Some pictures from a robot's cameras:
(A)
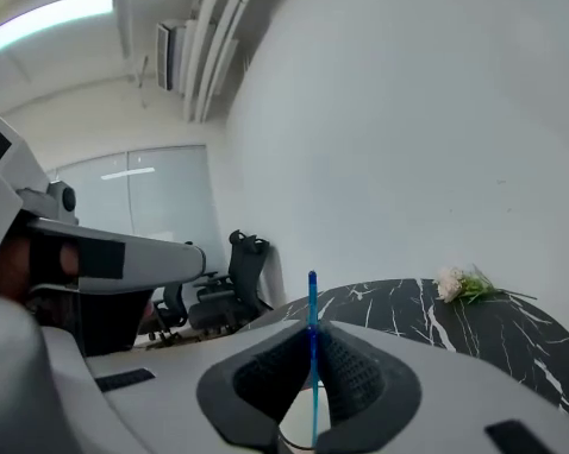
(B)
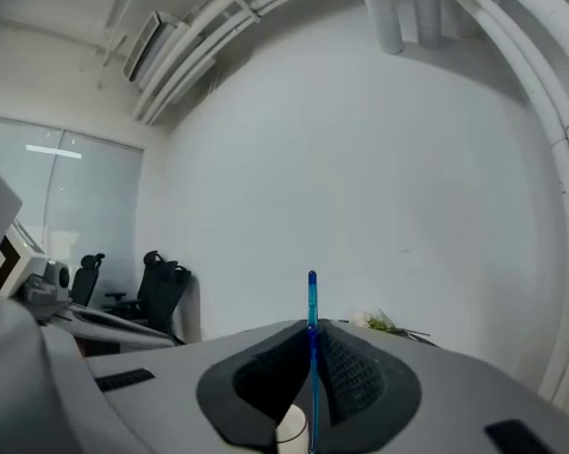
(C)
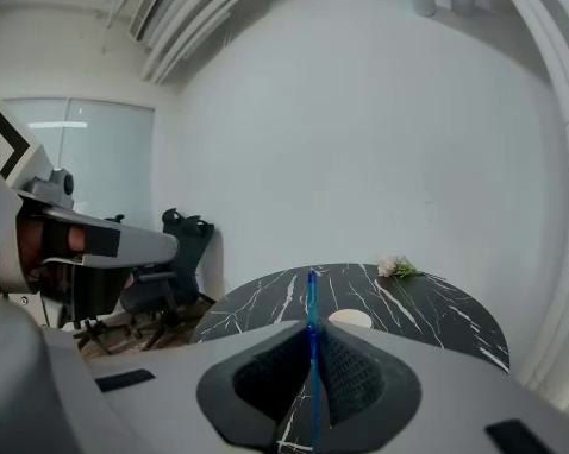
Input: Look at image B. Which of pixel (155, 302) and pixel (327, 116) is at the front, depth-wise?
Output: pixel (327, 116)
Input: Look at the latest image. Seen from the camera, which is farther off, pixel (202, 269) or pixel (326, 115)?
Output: pixel (202, 269)
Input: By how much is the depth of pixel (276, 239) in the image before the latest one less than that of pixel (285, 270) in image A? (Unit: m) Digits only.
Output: 0.56
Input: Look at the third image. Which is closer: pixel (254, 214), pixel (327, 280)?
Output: pixel (327, 280)
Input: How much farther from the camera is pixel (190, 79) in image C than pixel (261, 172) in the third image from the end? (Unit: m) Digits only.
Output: 0.32
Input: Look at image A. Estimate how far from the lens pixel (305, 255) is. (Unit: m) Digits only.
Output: 1.22
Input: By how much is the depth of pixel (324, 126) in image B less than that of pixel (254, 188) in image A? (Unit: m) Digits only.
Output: 1.00
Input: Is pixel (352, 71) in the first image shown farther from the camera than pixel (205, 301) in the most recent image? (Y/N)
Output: N.
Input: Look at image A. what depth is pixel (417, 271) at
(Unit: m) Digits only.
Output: 0.55
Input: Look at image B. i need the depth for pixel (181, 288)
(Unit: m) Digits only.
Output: 1.44
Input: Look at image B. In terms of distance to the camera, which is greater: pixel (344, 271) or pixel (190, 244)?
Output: pixel (190, 244)
